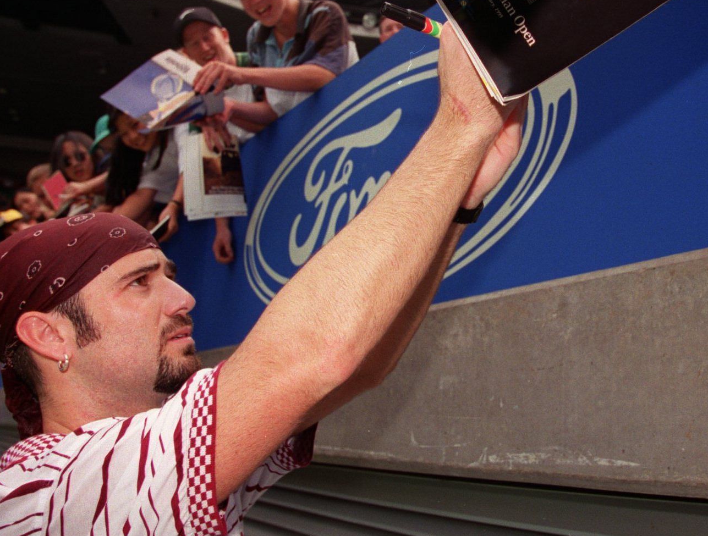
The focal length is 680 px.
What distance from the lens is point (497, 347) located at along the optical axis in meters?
1.72

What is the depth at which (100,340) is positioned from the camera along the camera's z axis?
4.28 ft

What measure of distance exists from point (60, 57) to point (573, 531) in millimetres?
22870

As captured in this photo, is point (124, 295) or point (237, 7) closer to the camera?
point (124, 295)

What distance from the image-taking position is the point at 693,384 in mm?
1255

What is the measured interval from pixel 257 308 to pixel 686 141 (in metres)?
2.05

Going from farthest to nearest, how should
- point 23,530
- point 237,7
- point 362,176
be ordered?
point 237,7 > point 362,176 > point 23,530

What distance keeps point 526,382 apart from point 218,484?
3.14 ft

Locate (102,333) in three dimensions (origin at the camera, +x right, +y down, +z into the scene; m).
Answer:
(-0.47, 0.12, 1.31)

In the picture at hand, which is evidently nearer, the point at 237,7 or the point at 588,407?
the point at 588,407

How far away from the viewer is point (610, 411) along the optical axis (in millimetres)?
1387

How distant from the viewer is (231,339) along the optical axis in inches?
128

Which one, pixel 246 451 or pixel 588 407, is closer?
pixel 246 451

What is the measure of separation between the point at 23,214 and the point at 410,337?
20.2 ft

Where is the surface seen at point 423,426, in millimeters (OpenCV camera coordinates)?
(197, 445, 1933)

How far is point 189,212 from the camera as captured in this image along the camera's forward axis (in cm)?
316

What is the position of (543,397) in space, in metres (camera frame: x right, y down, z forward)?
(0.43, 0.29, 1.56)

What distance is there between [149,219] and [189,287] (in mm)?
605

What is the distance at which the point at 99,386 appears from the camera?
132 cm

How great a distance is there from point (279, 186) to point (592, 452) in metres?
1.98

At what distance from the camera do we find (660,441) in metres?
1.28

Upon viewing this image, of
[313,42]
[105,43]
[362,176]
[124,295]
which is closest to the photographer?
[124,295]

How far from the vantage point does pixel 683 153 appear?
54.8 inches
